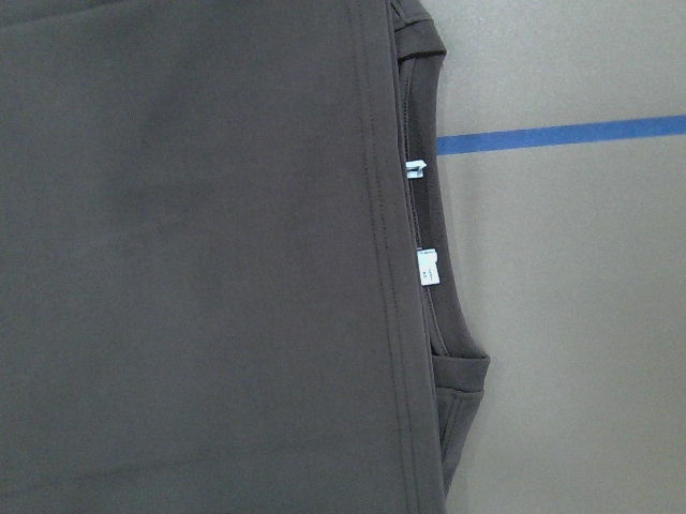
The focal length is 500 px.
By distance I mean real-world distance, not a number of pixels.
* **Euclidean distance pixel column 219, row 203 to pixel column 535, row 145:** 178 mm.
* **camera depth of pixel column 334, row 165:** 275 mm.
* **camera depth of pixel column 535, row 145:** 268 mm.
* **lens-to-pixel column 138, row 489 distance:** 290 mm.
